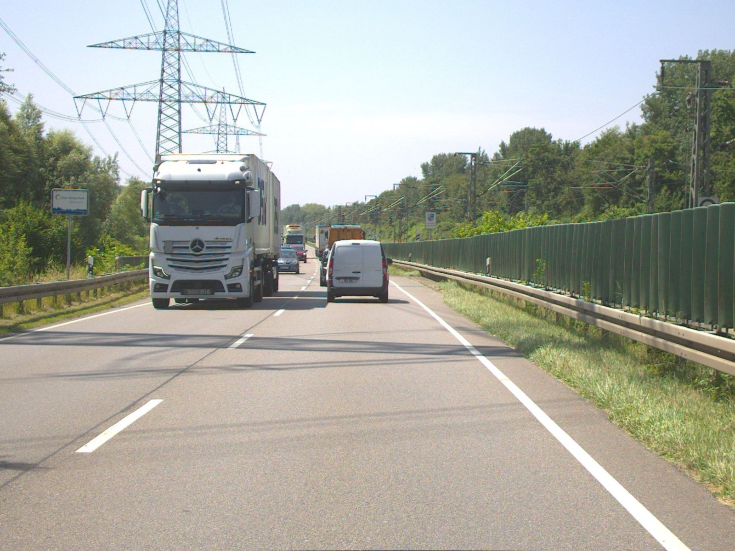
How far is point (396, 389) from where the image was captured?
17.0m

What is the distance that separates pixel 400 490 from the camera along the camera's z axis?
9.95 m

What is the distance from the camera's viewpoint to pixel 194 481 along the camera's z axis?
34.0ft

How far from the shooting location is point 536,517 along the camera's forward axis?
355 inches

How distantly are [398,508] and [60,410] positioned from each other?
611 cm

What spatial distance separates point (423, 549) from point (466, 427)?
5.44 meters

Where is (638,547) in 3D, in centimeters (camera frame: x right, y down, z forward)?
(140, 140, 814)

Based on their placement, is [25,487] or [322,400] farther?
[322,400]

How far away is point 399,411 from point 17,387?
14.9 feet

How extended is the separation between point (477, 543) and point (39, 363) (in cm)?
1325

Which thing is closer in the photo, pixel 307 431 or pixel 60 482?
pixel 60 482

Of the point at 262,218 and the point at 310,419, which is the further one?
the point at 262,218

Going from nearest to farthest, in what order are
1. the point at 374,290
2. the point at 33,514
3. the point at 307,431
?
the point at 33,514
the point at 307,431
the point at 374,290

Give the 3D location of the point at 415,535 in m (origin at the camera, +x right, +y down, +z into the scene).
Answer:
(0.26, 1.38, 8.44)

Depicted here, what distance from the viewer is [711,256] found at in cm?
1632

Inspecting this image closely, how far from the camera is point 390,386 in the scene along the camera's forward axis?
686 inches

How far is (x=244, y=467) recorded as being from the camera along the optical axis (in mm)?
10975

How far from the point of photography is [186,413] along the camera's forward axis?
14342 mm

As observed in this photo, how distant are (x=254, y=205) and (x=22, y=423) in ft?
91.0

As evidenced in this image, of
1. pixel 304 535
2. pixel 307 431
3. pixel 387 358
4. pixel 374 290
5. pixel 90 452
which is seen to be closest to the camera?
pixel 304 535

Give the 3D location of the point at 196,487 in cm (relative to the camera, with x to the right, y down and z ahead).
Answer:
(-109, 134, 1000)

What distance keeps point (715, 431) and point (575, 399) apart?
3553 mm

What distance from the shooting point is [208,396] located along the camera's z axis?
16.1 meters
